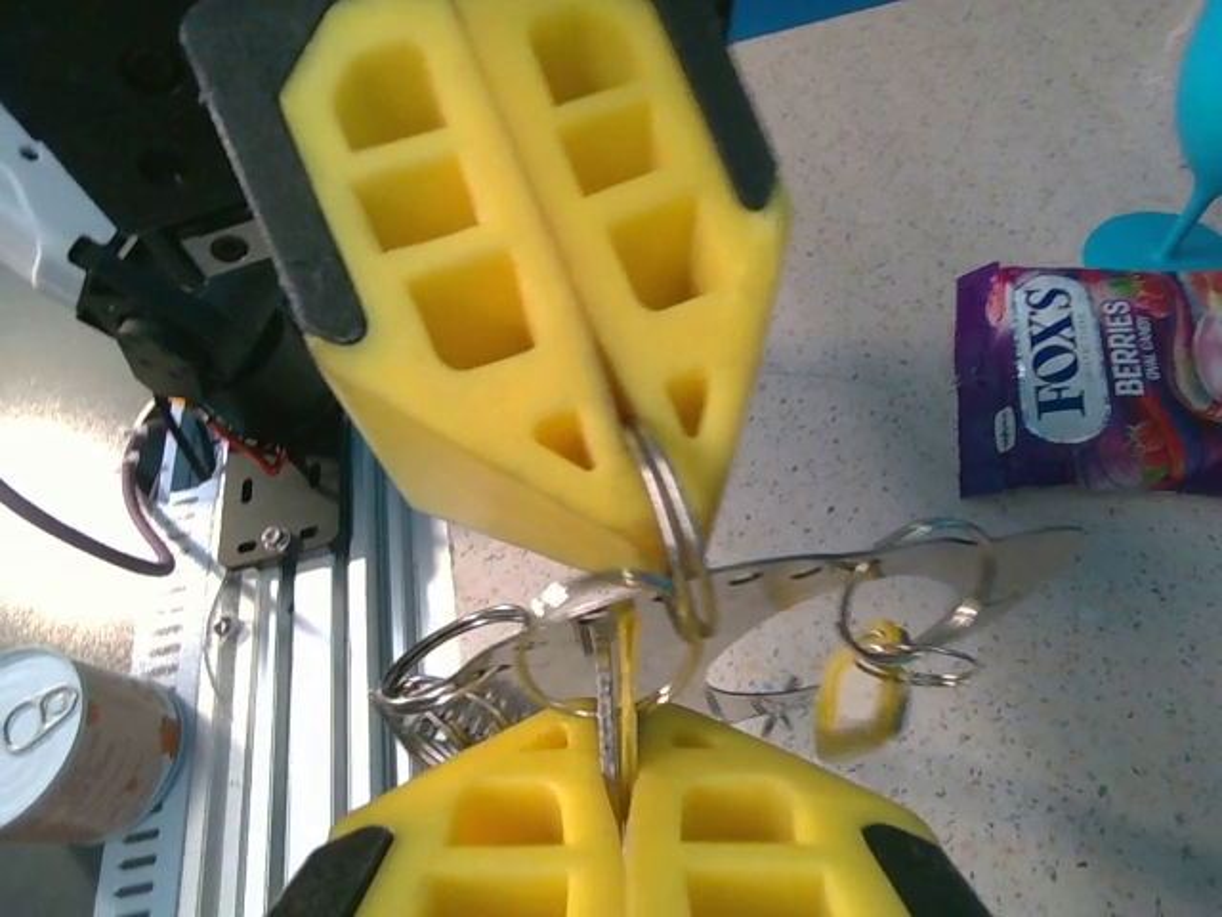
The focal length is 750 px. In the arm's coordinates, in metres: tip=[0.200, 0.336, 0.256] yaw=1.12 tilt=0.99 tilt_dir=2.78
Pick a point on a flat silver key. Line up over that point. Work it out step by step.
Flat silver key: pixel (608, 698)
Where the gripper would land: (625, 743)
Error right in the picture ~ 0.000 m
Error up in the picture ~ 0.002 m
Picture right, in the arm's axes = (cos(yaw), sin(yaw)) = (cos(1.12), sin(1.12)) = (0.436, 0.900)
Picture up, in the arm's axes = (-sin(yaw), cos(yaw)) = (-0.900, 0.436)
Move = error right * picture right + error up * picture up = 0.000 * (0.436, 0.900) + 0.002 * (-0.900, 0.436) = (-0.002, 0.001) m
New position = tip + move = (0.200, 0.336) + (-0.002, 0.001) = (0.198, 0.337) m
Distance to move = sqrt((-0.002)**2 + 0.001**2) = 0.002 m
Already lined up (within 0.02 m)? 0.002 < 0.02, so yes
